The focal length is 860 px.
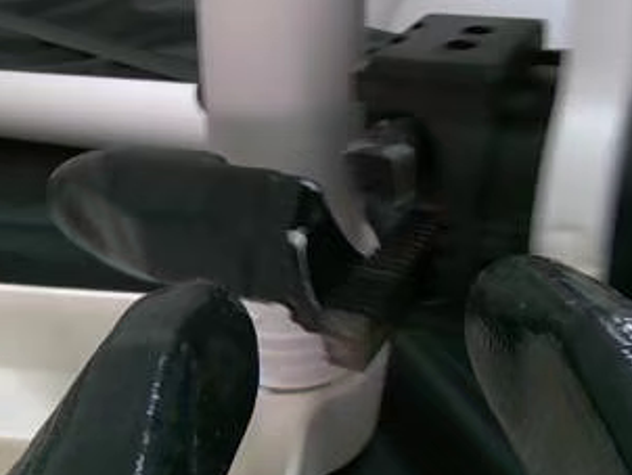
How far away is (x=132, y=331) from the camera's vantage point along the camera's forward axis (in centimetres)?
8.0

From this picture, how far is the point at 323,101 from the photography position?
17.4cm

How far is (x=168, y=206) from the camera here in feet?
0.506

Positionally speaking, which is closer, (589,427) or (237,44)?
(589,427)

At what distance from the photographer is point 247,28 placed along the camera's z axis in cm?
17.1

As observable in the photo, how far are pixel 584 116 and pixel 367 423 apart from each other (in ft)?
0.347

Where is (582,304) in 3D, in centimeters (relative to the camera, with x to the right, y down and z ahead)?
(2.5, 0.6, 8.0)

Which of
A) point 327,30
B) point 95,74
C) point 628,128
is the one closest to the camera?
point 628,128

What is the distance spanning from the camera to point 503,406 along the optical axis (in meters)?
0.096

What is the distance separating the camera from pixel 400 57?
0.155 meters

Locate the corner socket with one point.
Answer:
(323, 375)

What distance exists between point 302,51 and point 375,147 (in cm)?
3.4

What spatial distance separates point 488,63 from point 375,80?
2.3 centimetres

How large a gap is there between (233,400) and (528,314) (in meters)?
0.032

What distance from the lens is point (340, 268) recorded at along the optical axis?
0.484 ft

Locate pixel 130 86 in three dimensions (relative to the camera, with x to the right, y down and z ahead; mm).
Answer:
(-70, -56, 313)

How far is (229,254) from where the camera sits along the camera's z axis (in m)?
0.148

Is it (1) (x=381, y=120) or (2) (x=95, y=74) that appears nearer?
(1) (x=381, y=120)
